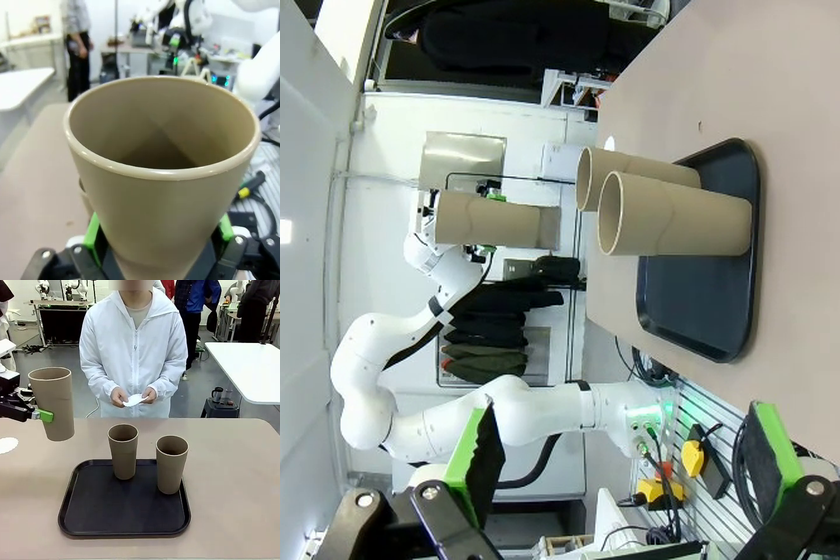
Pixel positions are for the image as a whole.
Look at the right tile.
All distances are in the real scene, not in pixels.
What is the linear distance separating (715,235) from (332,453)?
4.619m

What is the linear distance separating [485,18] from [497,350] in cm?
269.4

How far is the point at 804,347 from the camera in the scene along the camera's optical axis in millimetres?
373

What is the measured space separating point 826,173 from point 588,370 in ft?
13.140

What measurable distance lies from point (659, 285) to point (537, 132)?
3.867 meters

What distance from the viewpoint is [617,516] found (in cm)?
111.0

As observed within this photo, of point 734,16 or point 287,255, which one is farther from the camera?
point 287,255

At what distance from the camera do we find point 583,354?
435.4 cm

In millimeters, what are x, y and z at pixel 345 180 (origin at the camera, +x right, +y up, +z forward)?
(-2084, 948, 4041)

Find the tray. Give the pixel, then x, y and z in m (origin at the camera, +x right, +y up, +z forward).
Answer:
(697, 285), at (0.182, -0.007, 0.593)

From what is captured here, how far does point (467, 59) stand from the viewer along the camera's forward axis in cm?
233.1

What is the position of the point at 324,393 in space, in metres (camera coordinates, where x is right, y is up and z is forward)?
(-2.185, -1.025, 3.750)

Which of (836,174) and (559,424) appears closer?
(836,174)

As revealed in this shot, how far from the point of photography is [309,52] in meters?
2.811

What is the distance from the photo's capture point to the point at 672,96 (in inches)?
27.39

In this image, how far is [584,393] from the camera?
99.4cm

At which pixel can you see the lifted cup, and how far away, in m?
(501, 221), 0.749 m

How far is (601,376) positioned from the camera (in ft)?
12.763

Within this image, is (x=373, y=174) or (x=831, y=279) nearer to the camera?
(x=831, y=279)
